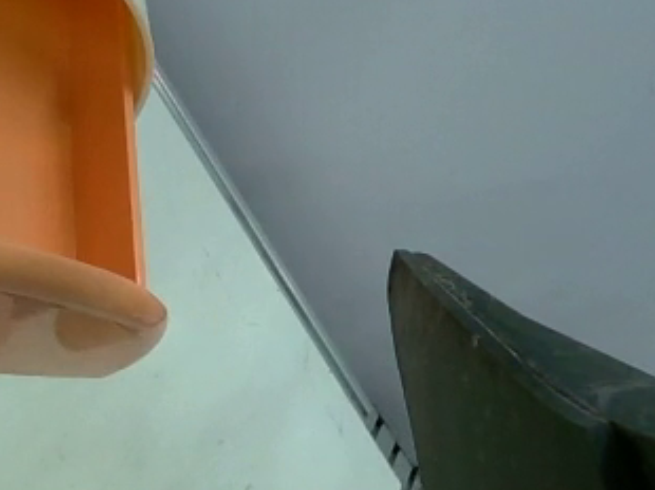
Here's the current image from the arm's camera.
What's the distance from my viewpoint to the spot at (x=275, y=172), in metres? 0.695 metres.
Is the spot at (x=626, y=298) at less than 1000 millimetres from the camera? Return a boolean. True
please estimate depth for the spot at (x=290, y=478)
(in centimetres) 60.5 centimetres.
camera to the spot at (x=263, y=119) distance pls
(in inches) 26.6 inches.
